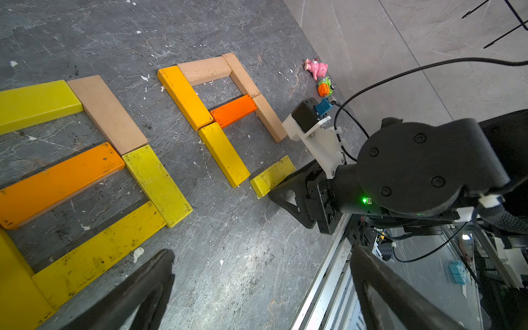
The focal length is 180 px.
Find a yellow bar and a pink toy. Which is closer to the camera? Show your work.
Yellow bar: at (147, 170), depth ≈ 20.2 cm
Pink toy: at (318, 68), depth ≈ 49.9 cm
Compare the depths: 20.2 < 49.9
Answer: yellow bar
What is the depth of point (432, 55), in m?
0.476
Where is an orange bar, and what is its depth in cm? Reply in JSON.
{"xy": [239, 108], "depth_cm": 30.7}
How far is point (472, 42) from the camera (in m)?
0.426
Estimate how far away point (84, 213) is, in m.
0.174
